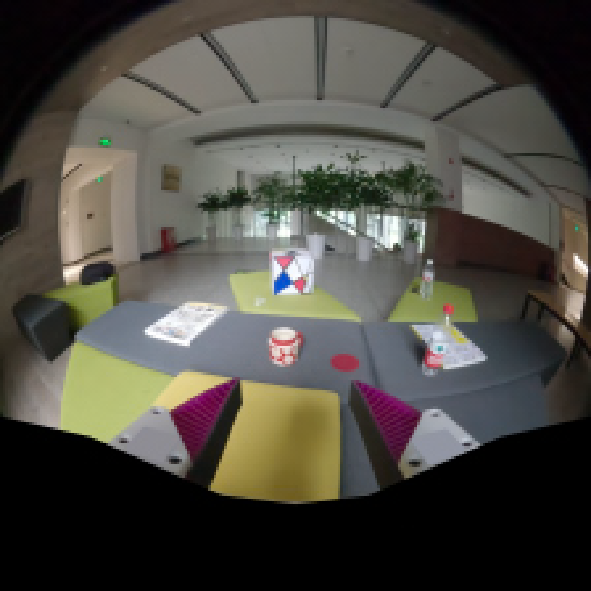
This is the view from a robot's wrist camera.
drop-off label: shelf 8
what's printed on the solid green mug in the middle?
The mug isn't green, it's red and white.
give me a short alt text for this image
A gripper faces a grey upholstered surface with a patterned mug, a round coaster and bottles in a bright lobby with potted plants.
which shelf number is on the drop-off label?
The drop-off label says shelf 8.
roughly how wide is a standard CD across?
A standard CD is 12 cm in diameter.
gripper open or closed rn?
The gripper is open, with a wide gap between its two fingers.
depth from camera for the paper sheet at pixel (186, 323)
approx. 906 mm
